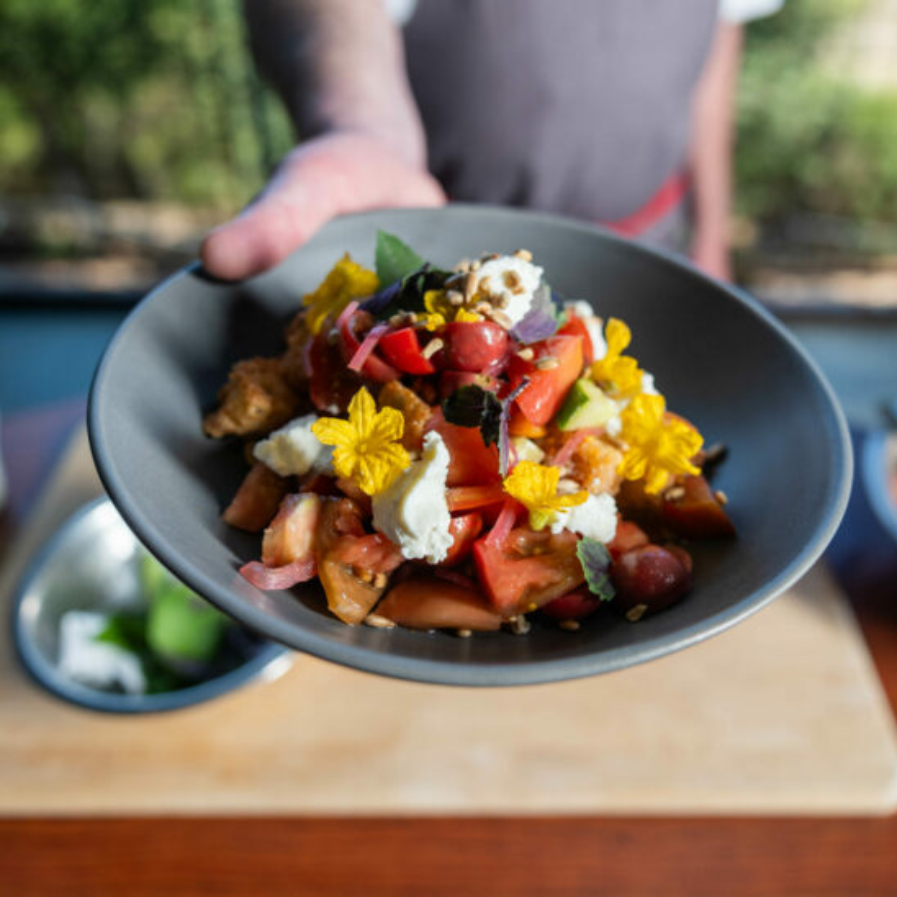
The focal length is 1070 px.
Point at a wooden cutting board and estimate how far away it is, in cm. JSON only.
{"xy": [421, 737], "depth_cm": 48.9}
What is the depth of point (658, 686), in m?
0.512
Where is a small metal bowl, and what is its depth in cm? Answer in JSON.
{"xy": [108, 586], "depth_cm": 54.7}
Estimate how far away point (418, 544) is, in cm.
33.7
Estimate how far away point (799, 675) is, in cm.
52.0
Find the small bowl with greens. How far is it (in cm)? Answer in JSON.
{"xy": [128, 626], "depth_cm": 51.9}
